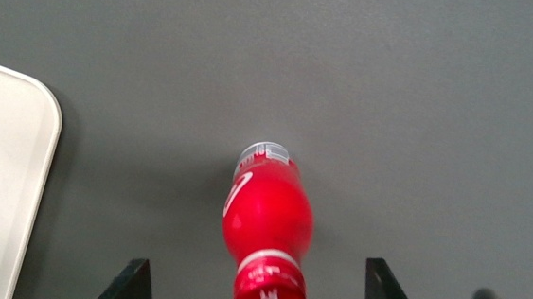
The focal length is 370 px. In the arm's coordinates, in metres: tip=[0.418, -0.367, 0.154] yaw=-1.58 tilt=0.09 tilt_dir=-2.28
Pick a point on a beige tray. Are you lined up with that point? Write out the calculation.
Beige tray: at (14, 113)
Where the gripper would land: (254, 264)
Offset right in the image ≈ -0.185 m
Offset up in the image ≈ 0.053 m
Image right, in the arm's axes = (cos(yaw), sin(yaw)) = (cos(-1.58), sin(-1.58)) = (-0.009, -1.000)
Image up, in the arm's axes = (-sin(yaw), cos(yaw)) = (1.000, -0.009)
Move = offset right · image right + offset up · image up = -0.185 · (-0.009, -1.000) + 0.053 · (1.000, -0.009) = (0.055, 0.185) m
Target = tip + move = (0.418, -0.367) + (0.055, 0.185) = (0.473, -0.182) m
Length of the move = √(0.055² + 0.185²) = 0.193 m
Lined up (within 0.02 m)? 0.193 ≥ 0.02, so no
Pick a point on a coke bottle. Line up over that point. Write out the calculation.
Coke bottle: at (267, 219)
Where the gripper would land: (254, 264)
Offset right in the image ≈ 0.006 m
Offset up in the image ≈ 0.014 m
Image right, in the arm's axes = (cos(yaw), sin(yaw)) = (cos(-1.58), sin(-1.58)) = (-0.009, -1.000)
Image up, in the arm's axes = (-sin(yaw), cos(yaw)) = (1.000, -0.009)
Move = offset right · image right + offset up · image up = 0.006 · (-0.009, -1.000) + 0.014 · (1.000, -0.009) = (0.014, -0.006) m
Target = tip + move = (0.418, -0.367) + (0.014, -0.006) = (0.432, -0.373) m
Length of the move = √(0.014² + (-0.006)²) = 0.015 m
Lined up before moving (within 0.02 m)? 0.015 < 0.02, so yes
